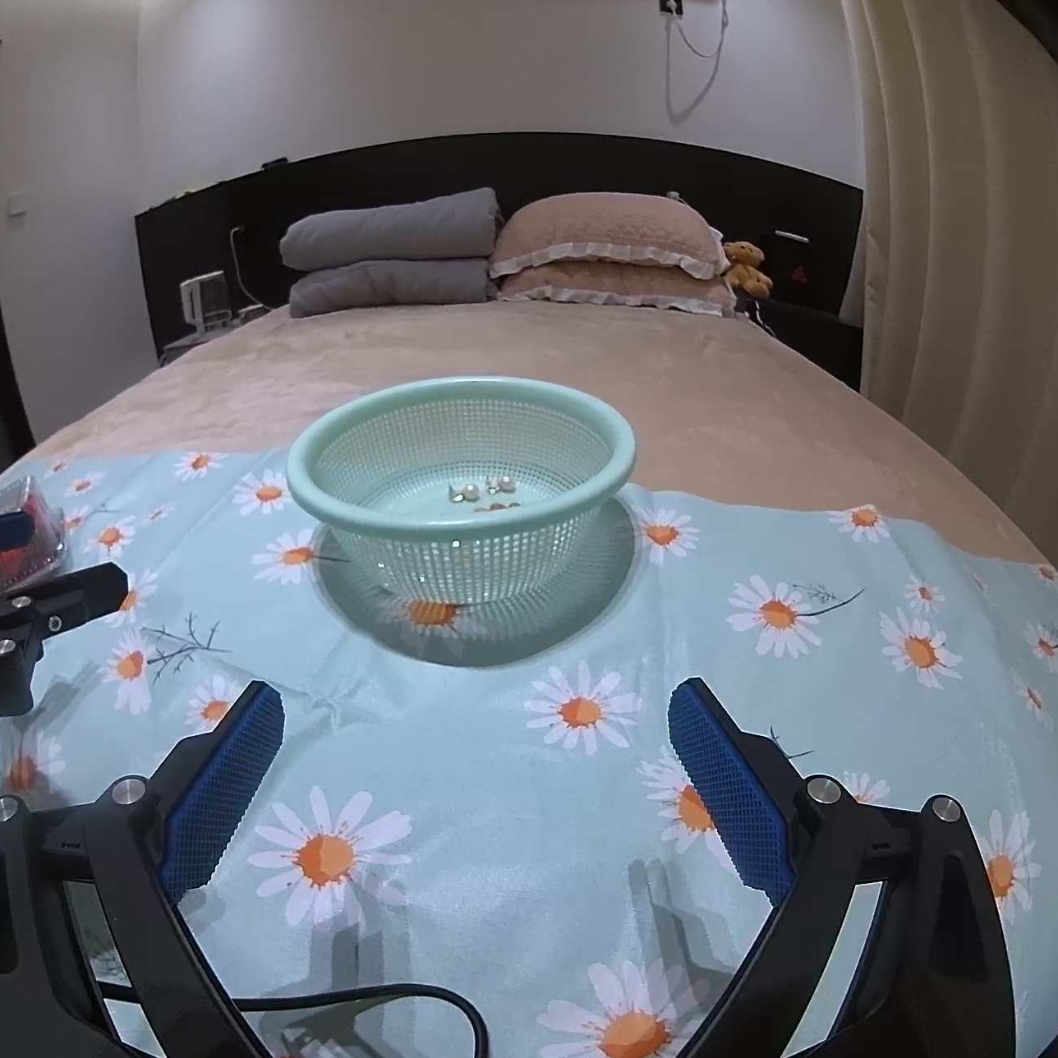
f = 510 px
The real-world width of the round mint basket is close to 6.6 in.
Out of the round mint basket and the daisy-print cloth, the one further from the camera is the round mint basket.
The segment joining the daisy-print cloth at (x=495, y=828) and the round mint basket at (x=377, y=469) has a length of 10.7 in.
